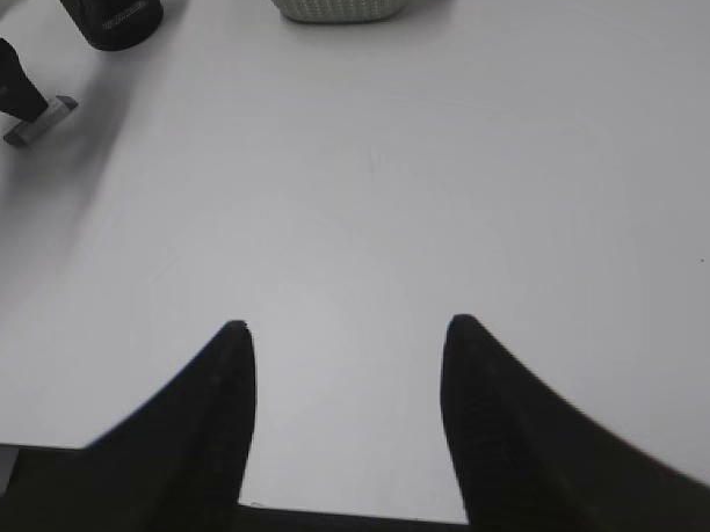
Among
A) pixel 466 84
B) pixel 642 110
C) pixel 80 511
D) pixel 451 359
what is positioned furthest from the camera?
pixel 466 84

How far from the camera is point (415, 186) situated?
0.406m

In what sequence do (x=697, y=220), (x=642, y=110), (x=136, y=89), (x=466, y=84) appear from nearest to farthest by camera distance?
(x=697, y=220) → (x=642, y=110) → (x=466, y=84) → (x=136, y=89)

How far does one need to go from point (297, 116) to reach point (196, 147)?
8.4 cm

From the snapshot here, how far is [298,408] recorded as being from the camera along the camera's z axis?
34.6 centimetres

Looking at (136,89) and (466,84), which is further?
(136,89)

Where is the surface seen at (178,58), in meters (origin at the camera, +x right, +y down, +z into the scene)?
(-0.158, -0.186, 0.504)

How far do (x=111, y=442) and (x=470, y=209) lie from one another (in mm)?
339

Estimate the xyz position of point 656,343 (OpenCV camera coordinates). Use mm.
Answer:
(174, 45, 334)

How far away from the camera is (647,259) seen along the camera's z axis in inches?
14.09

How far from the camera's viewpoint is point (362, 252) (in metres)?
0.387

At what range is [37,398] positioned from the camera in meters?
0.373

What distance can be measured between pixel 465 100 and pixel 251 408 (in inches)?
14.58

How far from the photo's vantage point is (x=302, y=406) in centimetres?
34.6

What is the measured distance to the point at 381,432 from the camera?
33.3 cm

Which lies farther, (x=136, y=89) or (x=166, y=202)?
(x=136, y=89)

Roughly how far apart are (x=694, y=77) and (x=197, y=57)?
0.401 metres

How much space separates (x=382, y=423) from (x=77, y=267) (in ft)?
0.813

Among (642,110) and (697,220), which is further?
(642,110)

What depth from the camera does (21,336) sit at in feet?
1.294

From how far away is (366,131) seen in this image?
0.435 m

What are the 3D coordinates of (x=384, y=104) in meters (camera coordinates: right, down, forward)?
(0.023, -0.127, 0.445)
